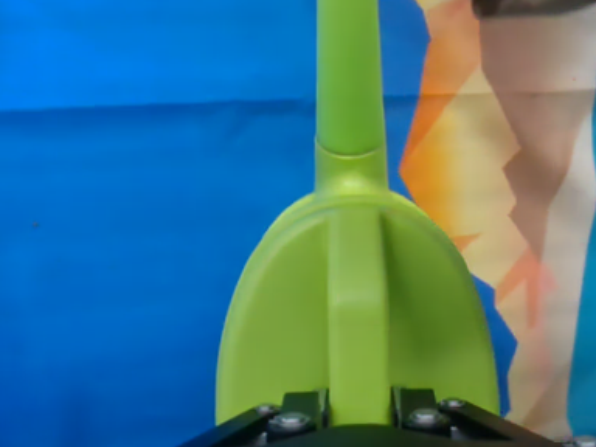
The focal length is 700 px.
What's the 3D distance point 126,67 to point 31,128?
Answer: 63 millimeters
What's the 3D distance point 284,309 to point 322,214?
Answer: 41 millimeters
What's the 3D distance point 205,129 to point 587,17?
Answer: 258 millimeters
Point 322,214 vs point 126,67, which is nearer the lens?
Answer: point 322,214
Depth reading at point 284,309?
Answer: 284 millimeters
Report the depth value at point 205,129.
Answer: 427 millimeters
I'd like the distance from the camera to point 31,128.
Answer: 418 millimeters
